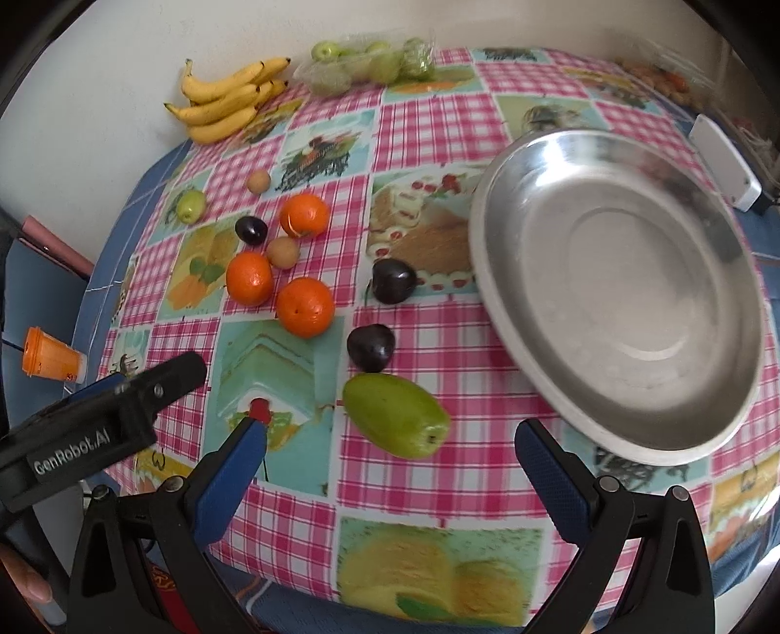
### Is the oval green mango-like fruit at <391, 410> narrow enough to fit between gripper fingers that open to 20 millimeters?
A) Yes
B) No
B

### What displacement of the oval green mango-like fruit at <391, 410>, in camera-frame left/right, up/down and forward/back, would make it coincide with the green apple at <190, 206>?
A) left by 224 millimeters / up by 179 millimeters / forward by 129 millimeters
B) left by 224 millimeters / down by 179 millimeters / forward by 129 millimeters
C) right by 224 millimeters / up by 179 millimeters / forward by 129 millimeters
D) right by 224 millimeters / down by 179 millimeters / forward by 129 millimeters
A

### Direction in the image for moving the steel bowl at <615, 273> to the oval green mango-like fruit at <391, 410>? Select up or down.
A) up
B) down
B

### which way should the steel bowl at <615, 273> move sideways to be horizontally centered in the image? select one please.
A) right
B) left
B

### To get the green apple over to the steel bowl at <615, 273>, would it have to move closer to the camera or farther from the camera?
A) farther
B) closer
B

